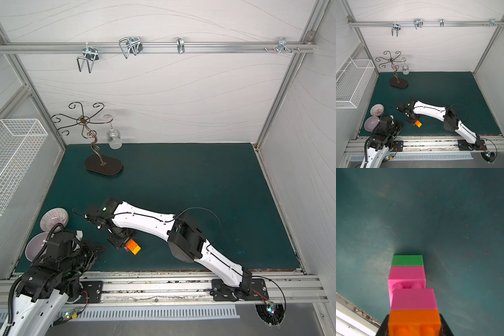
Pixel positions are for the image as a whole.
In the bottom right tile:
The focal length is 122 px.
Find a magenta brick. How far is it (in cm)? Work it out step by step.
Location: (413, 299)
Edge pixels: (391, 299), (435, 298)
Apparent size = sqrt((435 - 391)^2 + (299 - 298)^2) = 44 px
Real size ≈ 2.9 cm
Distance from the camera = focal length * real size / apparent size = 122 * 2.9 / 44 = 8.0 cm
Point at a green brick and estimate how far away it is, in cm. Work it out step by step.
Location: (407, 260)
Edge pixels: (392, 260), (422, 260)
Apparent size = 422 - 392 = 30 px
Real size ≈ 3.2 cm
Distance from the camera = focal length * real size / apparent size = 122 * 3.2 / 30 = 13.0 cm
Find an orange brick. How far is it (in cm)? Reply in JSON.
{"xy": [413, 321], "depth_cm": 6.9}
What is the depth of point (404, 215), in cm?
11.9
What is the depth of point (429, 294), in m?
0.086
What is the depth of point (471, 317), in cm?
18.4
